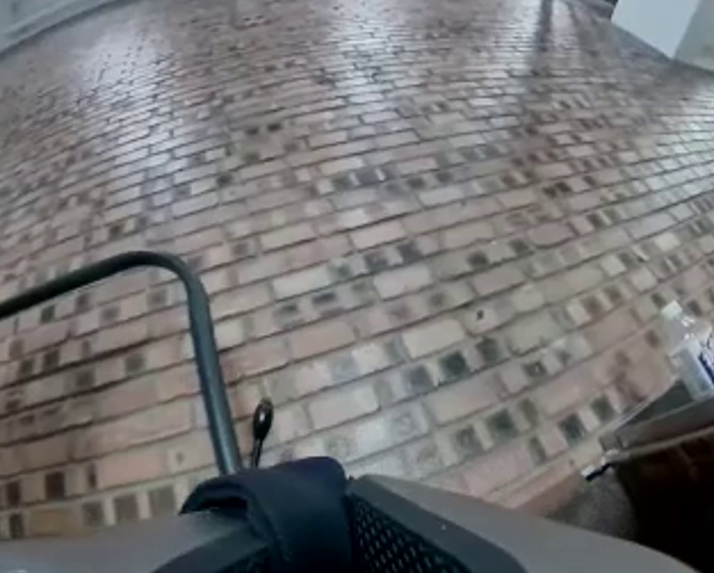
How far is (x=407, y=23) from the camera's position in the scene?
58.96 inches

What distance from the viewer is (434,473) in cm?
49.0

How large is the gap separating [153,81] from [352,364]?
1.42m

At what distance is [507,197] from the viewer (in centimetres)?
81.5

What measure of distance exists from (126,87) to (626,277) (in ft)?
6.07

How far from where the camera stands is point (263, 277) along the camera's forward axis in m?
0.67

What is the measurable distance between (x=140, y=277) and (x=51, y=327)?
0.24 metres

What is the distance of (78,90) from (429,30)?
5.570 feet

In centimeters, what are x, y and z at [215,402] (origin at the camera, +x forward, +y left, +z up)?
(31.7, 14.0, -11.6)

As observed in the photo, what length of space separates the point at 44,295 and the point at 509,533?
59.9 centimetres

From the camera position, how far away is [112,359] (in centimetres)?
57.0

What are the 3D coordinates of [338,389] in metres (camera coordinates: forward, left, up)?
(0.560, 0.030, -0.171)

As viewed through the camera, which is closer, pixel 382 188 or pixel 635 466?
pixel 635 466

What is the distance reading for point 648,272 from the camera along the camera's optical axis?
2.334 feet

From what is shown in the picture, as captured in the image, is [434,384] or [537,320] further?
[537,320]

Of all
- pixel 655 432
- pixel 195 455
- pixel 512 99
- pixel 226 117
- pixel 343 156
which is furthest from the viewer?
pixel 512 99

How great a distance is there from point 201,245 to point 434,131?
71.6 centimetres

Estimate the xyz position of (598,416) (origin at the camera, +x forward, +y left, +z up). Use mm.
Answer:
(534, -441, -235)

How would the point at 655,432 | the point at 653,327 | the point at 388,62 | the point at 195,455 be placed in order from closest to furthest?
the point at 655,432
the point at 195,455
the point at 653,327
the point at 388,62

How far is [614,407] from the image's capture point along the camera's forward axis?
542 mm

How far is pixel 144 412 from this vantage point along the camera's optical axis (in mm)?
524

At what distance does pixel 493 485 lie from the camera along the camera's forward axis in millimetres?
480

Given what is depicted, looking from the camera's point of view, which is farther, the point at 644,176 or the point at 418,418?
the point at 644,176
